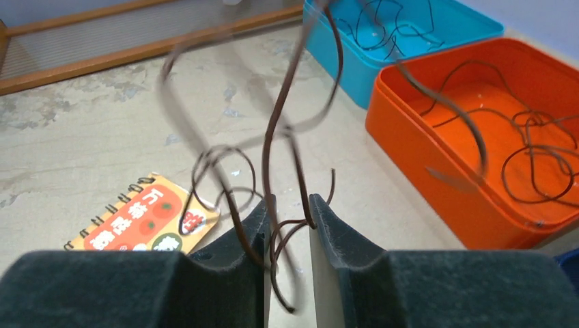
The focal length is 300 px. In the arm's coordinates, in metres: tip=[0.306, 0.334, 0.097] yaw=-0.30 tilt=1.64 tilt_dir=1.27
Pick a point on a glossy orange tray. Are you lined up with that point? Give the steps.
Glossy orange tray: pixel (495, 222)
Going straight down, the gripper lands at: (295, 271)
Error right in the image ≈ 0.133 m
Error up in the image ≈ 0.015 m
Image right, in the arm's axes = (cos(yaw), sin(yaw)) = (cos(-0.30), sin(-0.30)) = (0.955, -0.296)
Image up, in the arm's axes = (-sin(yaw), cos(yaw)) = (0.296, 0.955)
Move = error right · image right + error up · image up = 0.133 · (0.955, -0.296) + 0.015 · (0.296, 0.955) = (0.131, -0.025) m
Target = tip + move = (0.306, 0.334) + (0.131, -0.025) = (0.437, 0.309) m
Distance to move = √(0.131² + (-0.025)²) = 0.133 m
Lined up (within 0.02 m)? 0.133 ≥ 0.02, so no
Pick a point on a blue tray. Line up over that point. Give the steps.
Blue tray: pixel (439, 24)
Going straight down, the gripper lands at: (295, 271)
Error right in the image ≈ 0.205 m
Error up in the image ≈ 0.340 m
Image right, in the arm's axes = (cos(yaw), sin(yaw)) = (cos(-0.30), sin(-0.30)) = (0.955, -0.296)
Image up, in the arm's axes = (-sin(yaw), cos(yaw)) = (0.296, 0.955)
Move = error right · image right + error up · image up = 0.205 · (0.955, -0.296) + 0.340 · (0.296, 0.955) = (0.296, 0.264) m
Target = tip + move = (0.306, 0.334) + (0.296, 0.264) = (0.602, 0.598) m
Distance to move = √(0.296² + 0.264²) = 0.397 m
Lined up before the move (within 0.02 m)? 0.397 ≥ 0.02, so no
